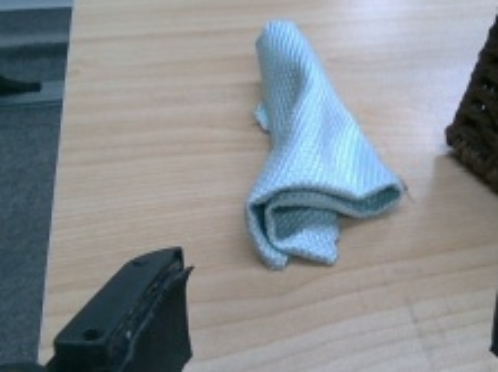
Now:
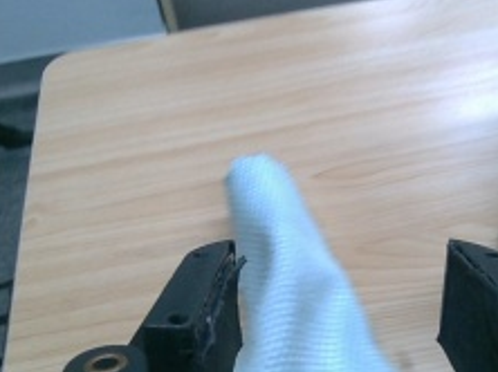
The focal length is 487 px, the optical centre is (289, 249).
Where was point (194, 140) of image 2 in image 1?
[221, 26]
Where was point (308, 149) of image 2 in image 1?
[323, 41]
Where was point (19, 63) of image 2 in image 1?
[8, 13]
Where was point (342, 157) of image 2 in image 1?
[352, 49]
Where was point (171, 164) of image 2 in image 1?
[202, 41]
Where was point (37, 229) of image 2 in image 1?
[81, 77]
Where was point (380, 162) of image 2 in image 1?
[385, 56]
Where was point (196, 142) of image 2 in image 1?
[224, 27]
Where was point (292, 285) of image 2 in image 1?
[321, 100]
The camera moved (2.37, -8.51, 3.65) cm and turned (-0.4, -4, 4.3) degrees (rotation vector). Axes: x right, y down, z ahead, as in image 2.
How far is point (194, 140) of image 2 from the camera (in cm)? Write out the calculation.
In image 1: (221, 26)
Lens distortion: small
Without the rotation = (221, 26) rotated by (0.4, 4, -4.3) degrees = (239, 28)
Shift in y = 28 - 140 = -112 px
Pixels from centre = 28 - 249 = -221 px
Depth = (focal length * move down - pixels from centre * move ahead) / shift = (487 * (-8.51) - (-221) * 3.65) / (-112) = (-4144.37 - (-806.65)) / (-112) = -3337.72 / (-112) = 29.8 cm
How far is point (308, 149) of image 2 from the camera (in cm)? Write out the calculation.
In image 1: (323, 41)
Lens distortion: small
Without the rotation = (323, 41) rotated by (0.4, 4, -4.3) degrees = (341, 32)
Shift in y = 32 - 149 = -117 px
Pixels from centre = 32 - 249 = -217 px
Depth = (focal length * move down - pixels from centre * move ahead) / shift = (487 * (-8.51) - (-217) * 3.65) / (-117) = (-4144.37 - (-792.05)) / (-117) = -3352.32 / (-117) = 28.7 cm
